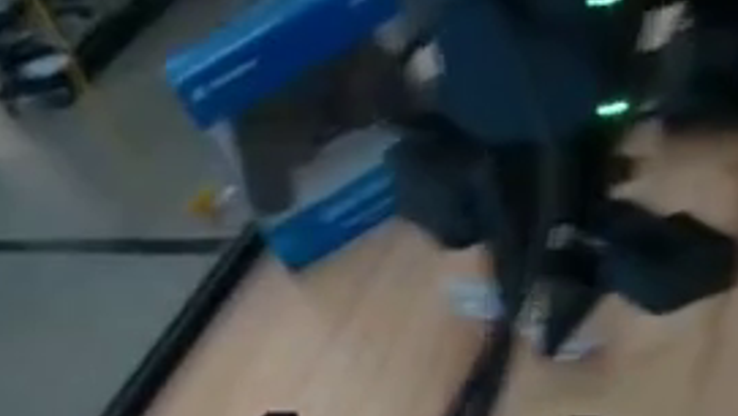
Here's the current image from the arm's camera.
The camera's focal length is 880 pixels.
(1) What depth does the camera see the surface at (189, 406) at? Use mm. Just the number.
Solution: 634
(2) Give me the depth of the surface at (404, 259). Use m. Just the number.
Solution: 0.676
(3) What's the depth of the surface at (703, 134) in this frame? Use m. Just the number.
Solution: 0.652
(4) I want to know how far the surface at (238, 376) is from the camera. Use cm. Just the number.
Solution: 63.9
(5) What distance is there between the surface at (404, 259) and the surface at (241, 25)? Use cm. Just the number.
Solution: 20.8
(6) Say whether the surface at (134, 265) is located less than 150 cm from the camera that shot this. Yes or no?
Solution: No
